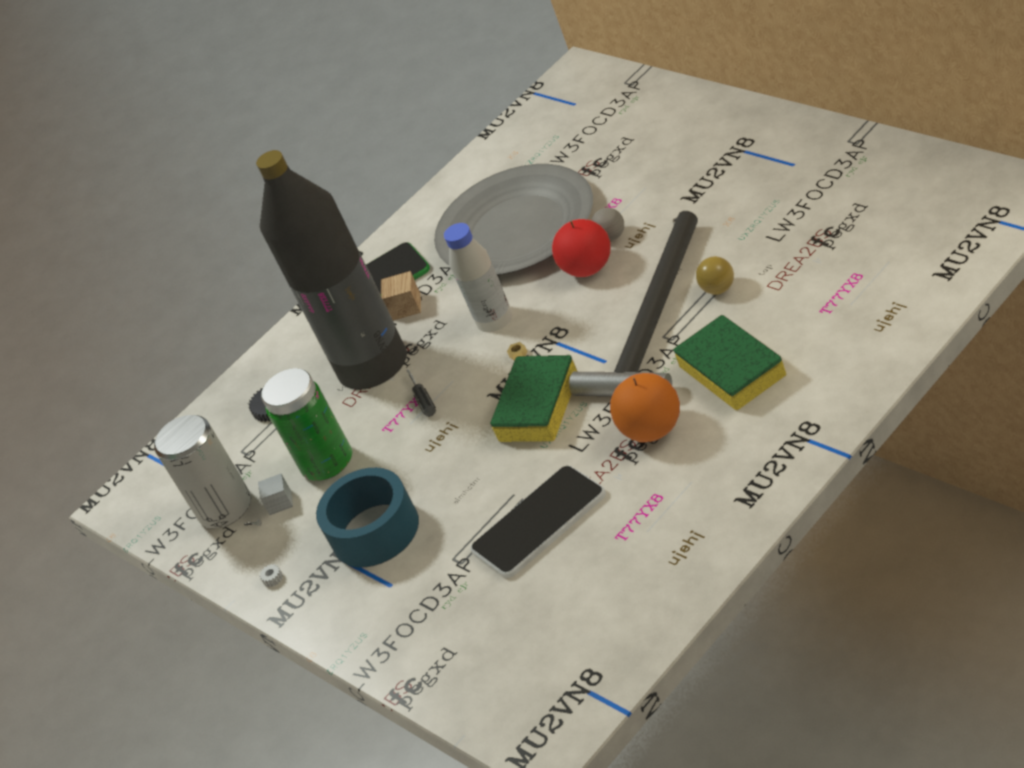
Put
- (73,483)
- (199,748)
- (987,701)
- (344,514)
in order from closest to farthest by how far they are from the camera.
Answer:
(344,514)
(987,701)
(199,748)
(73,483)

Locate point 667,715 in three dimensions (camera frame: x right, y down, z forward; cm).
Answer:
(20.8, 44.4, 268.1)

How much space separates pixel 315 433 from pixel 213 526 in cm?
16.3

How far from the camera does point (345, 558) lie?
2.11 meters

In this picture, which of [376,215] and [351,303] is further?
[376,215]

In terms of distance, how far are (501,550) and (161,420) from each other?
155.7 cm

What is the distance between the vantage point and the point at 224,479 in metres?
2.19

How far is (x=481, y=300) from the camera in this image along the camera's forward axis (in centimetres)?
228.7

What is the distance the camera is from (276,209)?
85.08 inches

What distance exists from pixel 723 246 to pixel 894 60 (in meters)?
0.28

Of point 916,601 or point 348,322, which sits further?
point 916,601

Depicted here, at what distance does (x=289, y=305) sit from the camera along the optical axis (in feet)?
11.83

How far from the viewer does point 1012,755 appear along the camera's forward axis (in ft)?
8.10

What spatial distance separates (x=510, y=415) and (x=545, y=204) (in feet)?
1.28

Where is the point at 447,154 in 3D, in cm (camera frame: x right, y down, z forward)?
(-12.2, -43.5, 378.8)

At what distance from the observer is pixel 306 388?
2.15 metres

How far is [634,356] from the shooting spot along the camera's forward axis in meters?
2.18

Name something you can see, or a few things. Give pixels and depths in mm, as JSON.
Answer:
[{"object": "sponge", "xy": [533, 399], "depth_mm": 2167}, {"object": "ball", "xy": [715, 275], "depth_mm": 2211}]
